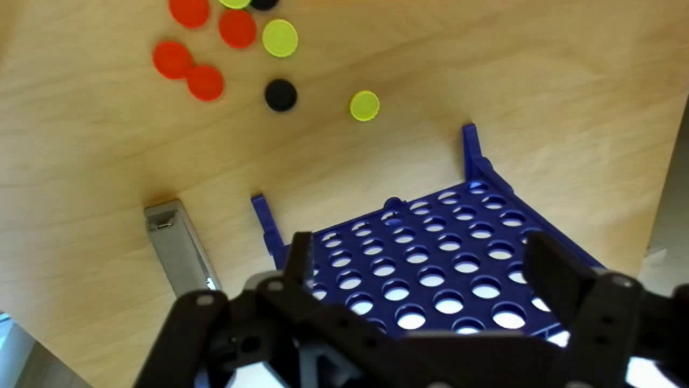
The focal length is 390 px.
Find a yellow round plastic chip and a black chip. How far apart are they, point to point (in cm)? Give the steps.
Yellow round plastic chip: at (364, 105), depth ≈ 42.4 cm
Black chip: at (281, 92), depth ≈ 38.9 cm
Gap in the image plane ≈ 8.4 cm
Depth gap = 42.4 − 38.9 = 3.5 cm
Straight-line distance = √(gap in the image plane² + depth gap²) = √(8.4² + 3.5²) = 9.1 cm
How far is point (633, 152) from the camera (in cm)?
58.6
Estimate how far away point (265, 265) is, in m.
0.508
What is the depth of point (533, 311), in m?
0.298
